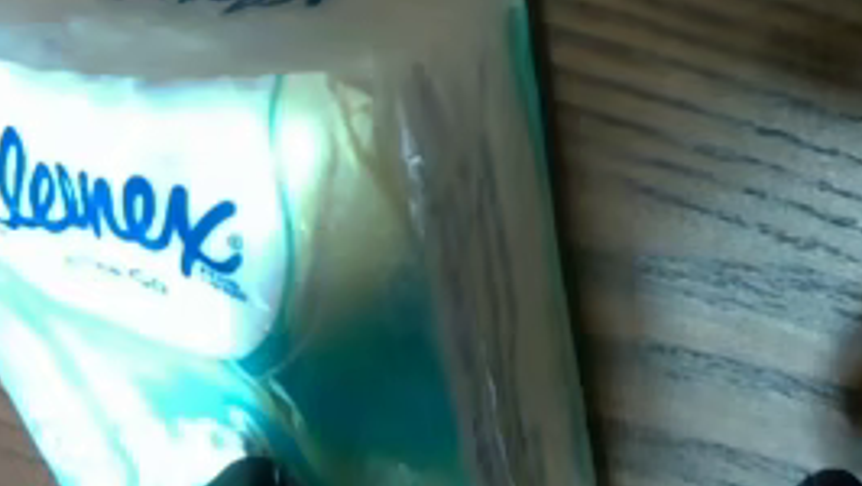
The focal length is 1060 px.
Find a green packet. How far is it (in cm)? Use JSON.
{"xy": [202, 144], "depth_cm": 7.0}
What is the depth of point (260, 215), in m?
0.070
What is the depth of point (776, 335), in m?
0.096
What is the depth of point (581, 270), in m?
0.100
